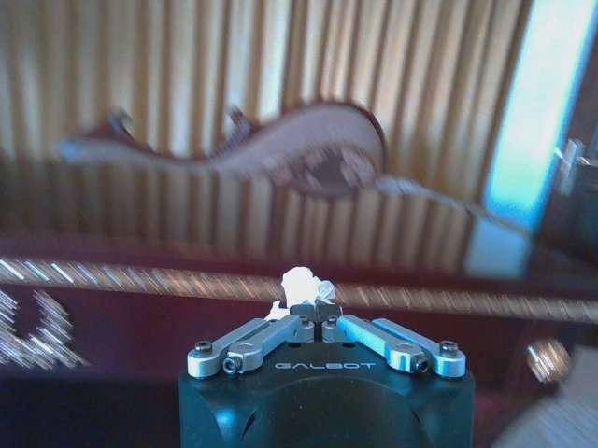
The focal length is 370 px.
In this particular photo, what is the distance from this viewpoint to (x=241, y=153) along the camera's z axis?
187.7cm

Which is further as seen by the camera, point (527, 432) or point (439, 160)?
point (439, 160)

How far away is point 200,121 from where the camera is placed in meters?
2.343

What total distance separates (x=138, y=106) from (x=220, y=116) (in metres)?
0.508

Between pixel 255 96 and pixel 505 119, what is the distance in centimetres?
150.2

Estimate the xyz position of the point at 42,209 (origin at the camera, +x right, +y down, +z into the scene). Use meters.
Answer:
(-0.288, -0.019, 0.414)

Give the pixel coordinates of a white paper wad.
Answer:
(299, 283)

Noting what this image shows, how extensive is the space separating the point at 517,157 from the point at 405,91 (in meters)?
0.838

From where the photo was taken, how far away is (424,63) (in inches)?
94.26

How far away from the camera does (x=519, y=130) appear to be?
1.962m

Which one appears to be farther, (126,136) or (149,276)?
(126,136)

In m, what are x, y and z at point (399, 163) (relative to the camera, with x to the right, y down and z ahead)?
(0.730, -0.436, 2.555)

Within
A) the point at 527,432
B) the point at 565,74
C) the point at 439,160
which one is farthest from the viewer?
the point at 439,160

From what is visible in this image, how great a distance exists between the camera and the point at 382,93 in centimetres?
242.5

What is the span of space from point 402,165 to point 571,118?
3.469ft

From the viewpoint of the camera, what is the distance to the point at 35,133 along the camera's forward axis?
7.508 feet

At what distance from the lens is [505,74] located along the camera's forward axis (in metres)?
2.423

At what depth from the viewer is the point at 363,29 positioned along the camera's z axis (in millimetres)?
2311
